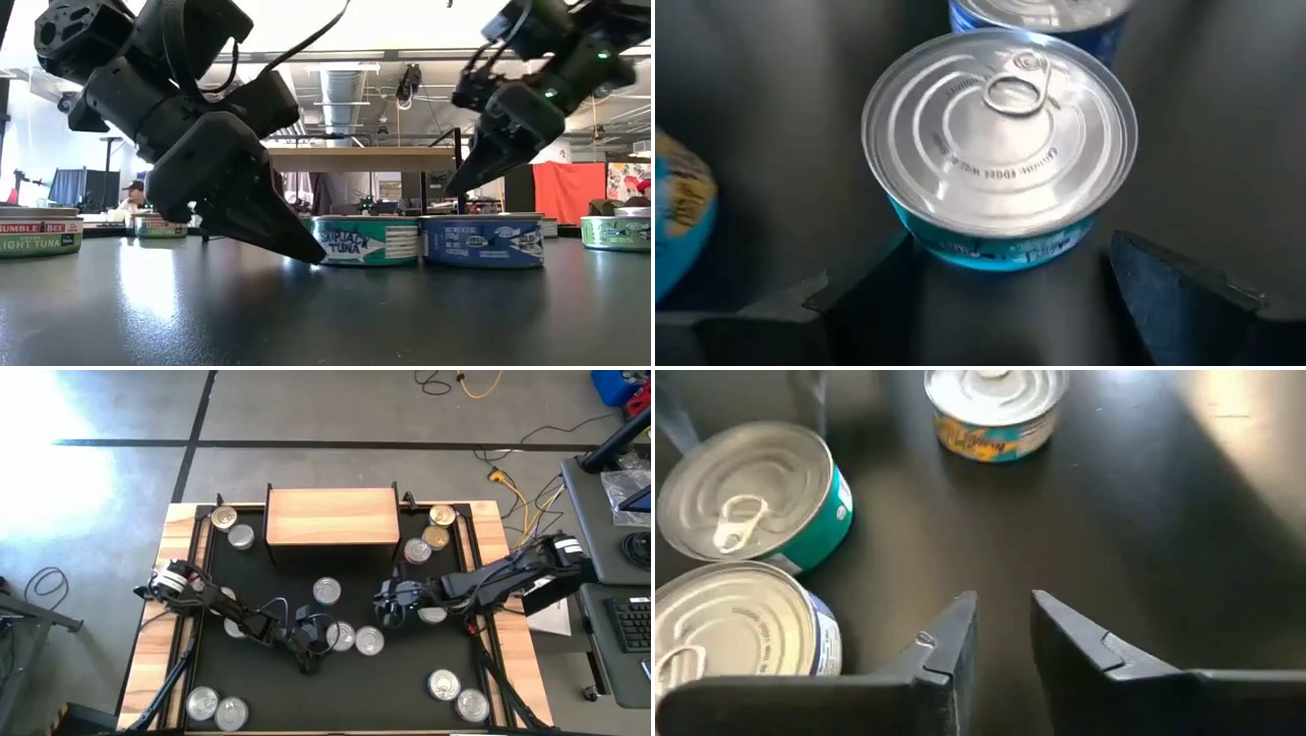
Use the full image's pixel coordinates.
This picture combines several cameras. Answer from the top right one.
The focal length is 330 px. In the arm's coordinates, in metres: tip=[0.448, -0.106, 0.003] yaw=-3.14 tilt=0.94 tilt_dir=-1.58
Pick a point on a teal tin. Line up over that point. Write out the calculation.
Teal tin: pixel (1001, 153)
Spot straight below the gripper: (1014, 243)
Offset right in the picture ~ -0.006 m
Offset up in the picture ~ 0.012 m
Picture right, in the arm's axes = (cos(yaw), sin(yaw)) = (cos(-3.14), sin(-3.14)) = (-1.000, -0.002)
Picture up, in the arm's axes = (-sin(yaw), cos(yaw)) = (0.002, -1.000)
Move = offset right * picture right + offset up * picture up = -0.006 * (-1.000, -0.002) + 0.012 * (0.002, -1.000) = (0.006, -0.012) m
Goal = tip + move = (0.448, -0.106) + (0.006, -0.012) = (0.454, -0.118) m
Length of the move = sqrt(0.006**2 + (-0.012)**2) = 0.013 m
Lined up before moving (within 0.02 m)? 0.013 < 0.02, so yes
